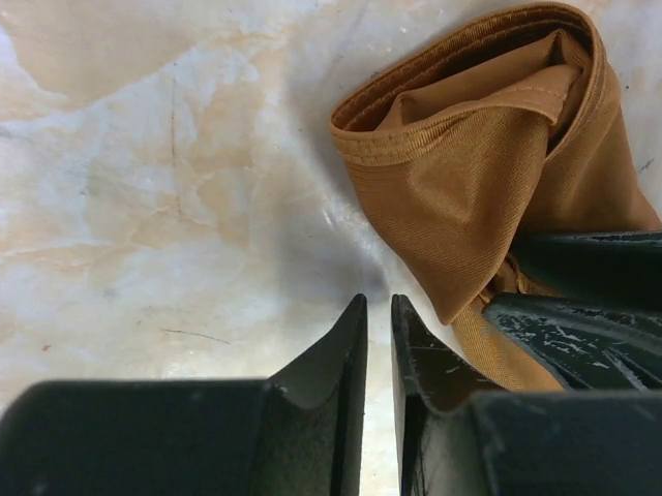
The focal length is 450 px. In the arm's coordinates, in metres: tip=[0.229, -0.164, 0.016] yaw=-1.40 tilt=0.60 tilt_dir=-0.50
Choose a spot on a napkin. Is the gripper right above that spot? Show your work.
Napkin: at (472, 176)
Spot straight below the gripper: (373, 298)
Error right in the image ~ 0.017 m
Error up in the image ~ 0.048 m
Image right, in the arm's axes = (cos(yaw), sin(yaw)) = (cos(-1.40), sin(-1.40)) = (0.170, -0.985)
Image up, in the arm's axes = (-sin(yaw), cos(yaw)) = (0.985, 0.170)
Move = error right * image right + error up * image up = 0.017 * (0.170, -0.985) + 0.048 * (0.985, 0.170) = (0.050, -0.009) m
Goal = tip + move = (0.229, -0.164) + (0.050, -0.009) = (0.279, -0.173) m
Distance to move = sqrt(0.050**2 + (-0.009)**2) = 0.051 m
Lined up (within 0.02 m)? 0.051 >= 0.02, so no
